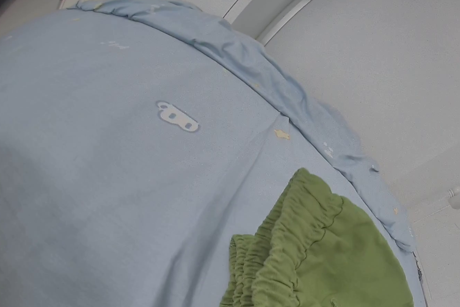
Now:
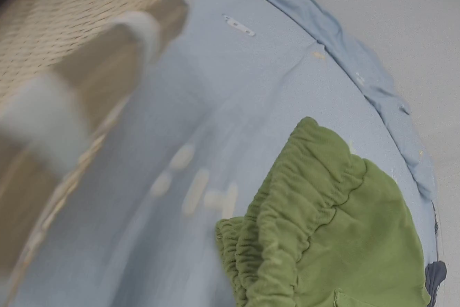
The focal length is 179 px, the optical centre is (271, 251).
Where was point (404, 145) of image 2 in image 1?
[379, 207]
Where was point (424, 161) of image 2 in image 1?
[400, 217]
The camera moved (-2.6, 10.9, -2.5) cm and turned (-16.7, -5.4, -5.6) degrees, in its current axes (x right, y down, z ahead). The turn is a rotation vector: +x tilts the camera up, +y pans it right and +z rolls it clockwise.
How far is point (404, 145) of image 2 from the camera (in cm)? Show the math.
In image 1: (379, 207)
Lens distortion: too large to triangulate
Depth by eye ≈ 45.6 cm
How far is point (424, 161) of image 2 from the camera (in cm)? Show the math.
In image 1: (400, 217)
Lens distortion: too large to triangulate
Depth by eye ≈ 52.1 cm
